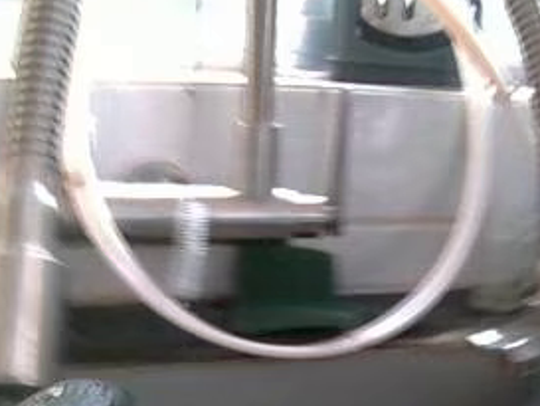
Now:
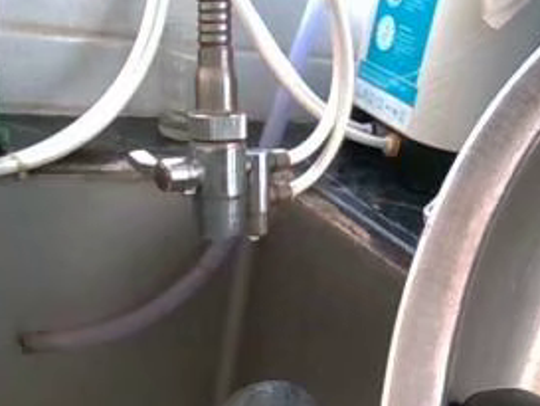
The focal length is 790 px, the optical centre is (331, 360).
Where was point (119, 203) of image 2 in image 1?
[442, 372]
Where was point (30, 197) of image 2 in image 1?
[366, 370]
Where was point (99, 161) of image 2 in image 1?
[425, 335]
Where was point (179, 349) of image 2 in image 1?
out of view
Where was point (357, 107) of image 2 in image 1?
out of view
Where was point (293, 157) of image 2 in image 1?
out of view
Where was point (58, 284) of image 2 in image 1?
out of view
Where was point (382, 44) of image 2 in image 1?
out of view
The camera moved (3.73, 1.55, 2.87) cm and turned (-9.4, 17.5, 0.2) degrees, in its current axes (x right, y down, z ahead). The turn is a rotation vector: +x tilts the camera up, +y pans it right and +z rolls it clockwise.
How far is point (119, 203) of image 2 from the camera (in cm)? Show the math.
In image 1: (442, 372)
Lens distortion: small
With the camera's turn undone = (442, 372) rotated by (9.4, -17.5, -0.2) degrees = (198, 240)
Parallax in x = 198 − 119 = 79 px
Pixels from centre = 198 − 331 = -133 px
Depth = (focal length × move right − pixels from centre × move ahead) ÷ parallax = (790 × 3.73 − (-133) × 2.87) ÷ 79 = (2946.7 − (-381.71)) ÷ 79 = 3328.41 ÷ 79 = 42.1 cm
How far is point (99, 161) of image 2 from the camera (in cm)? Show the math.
In image 1: (425, 335)
Lens distortion: small
With the camera's turn undone = (425, 335) rotated by (9.4, -17.5, -0.2) degrees = (180, 201)
Parallax in x = 180 − 99 = 81 px
Pixels from centre = 180 − 331 = -151 px
Depth = (focal length × move right − pixels from centre × move ahead) ÷ parallax = (790 × 3.73 − (-151) × 2.87) ÷ 81 = (2946.7 − (-433.37)) ÷ 81 = 3380.07 ÷ 81 = 41.7 cm
